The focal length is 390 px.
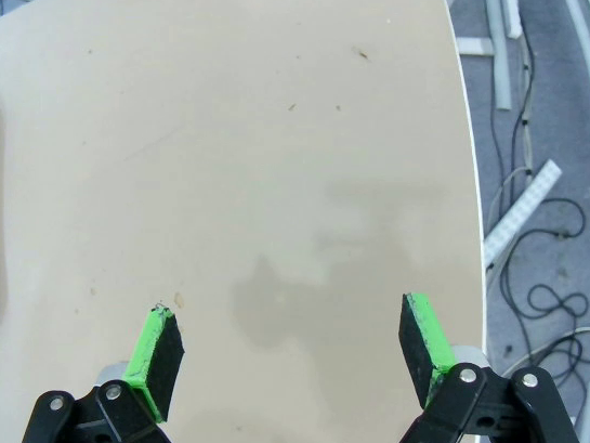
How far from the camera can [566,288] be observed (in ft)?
3.144

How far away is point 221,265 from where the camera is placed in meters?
0.282

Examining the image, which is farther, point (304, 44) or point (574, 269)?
point (574, 269)

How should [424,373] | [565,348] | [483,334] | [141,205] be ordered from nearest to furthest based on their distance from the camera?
[424,373] < [483,334] < [141,205] < [565,348]

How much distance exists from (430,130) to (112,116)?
0.253m

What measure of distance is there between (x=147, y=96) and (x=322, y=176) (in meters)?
0.155

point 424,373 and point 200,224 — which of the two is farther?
point 200,224

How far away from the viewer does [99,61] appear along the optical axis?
0.297 metres

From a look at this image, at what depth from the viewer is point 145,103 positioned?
0.290 m

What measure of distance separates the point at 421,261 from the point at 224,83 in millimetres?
198

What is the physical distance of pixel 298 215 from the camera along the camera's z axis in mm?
277

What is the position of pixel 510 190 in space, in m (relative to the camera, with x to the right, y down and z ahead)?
(0.606, -0.089, 0.987)

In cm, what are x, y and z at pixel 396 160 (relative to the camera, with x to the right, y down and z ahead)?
(7.3, -4.3, 27.2)

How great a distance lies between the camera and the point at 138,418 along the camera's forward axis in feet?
0.260

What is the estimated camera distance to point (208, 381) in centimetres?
28.1

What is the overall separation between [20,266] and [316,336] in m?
0.275

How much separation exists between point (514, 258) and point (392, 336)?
0.898 meters

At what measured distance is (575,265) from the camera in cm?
95.6

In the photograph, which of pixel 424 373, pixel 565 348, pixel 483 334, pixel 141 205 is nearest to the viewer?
pixel 424 373

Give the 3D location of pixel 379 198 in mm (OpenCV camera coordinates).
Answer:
(60, -16, 273)

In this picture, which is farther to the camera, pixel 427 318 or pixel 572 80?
pixel 572 80

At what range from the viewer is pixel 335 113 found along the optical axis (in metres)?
0.277

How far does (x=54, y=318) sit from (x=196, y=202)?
173mm
